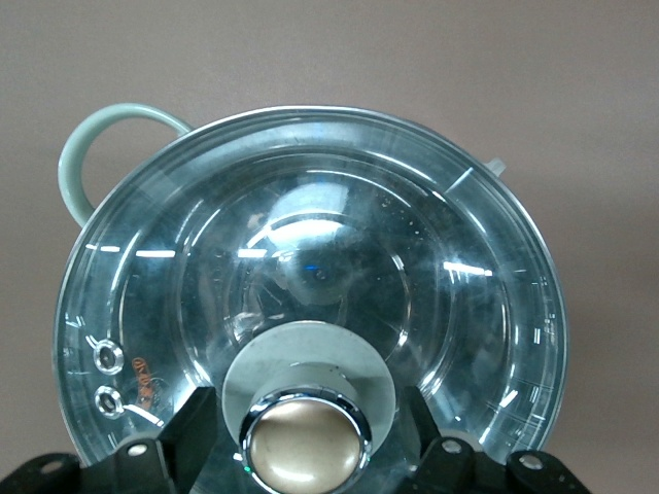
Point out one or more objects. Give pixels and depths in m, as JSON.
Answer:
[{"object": "lid knob", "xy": [306, 443], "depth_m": 0.132}]

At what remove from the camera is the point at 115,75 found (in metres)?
0.292

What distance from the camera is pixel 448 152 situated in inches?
6.68

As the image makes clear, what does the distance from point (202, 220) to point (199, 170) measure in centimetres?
2.6

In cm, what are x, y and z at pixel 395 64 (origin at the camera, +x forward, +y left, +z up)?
(29.6, -4.7, 14.0)

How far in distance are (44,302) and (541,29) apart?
44.1 centimetres

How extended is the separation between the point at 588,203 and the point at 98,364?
35.5cm

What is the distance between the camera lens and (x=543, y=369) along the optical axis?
0.612ft

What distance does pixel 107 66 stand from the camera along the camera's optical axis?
0.955 ft

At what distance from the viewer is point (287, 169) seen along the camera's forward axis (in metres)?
0.172

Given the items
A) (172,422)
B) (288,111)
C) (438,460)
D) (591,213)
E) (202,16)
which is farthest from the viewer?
(591,213)

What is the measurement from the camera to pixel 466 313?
19.8 cm

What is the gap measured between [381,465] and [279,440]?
0.081m

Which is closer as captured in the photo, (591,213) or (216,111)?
(216,111)

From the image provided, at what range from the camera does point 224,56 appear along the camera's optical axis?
0.957 ft

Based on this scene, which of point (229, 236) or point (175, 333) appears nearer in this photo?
point (229, 236)

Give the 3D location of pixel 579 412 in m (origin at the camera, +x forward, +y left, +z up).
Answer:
(0.347, -0.216, -0.141)

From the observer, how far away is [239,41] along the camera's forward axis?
0.953ft
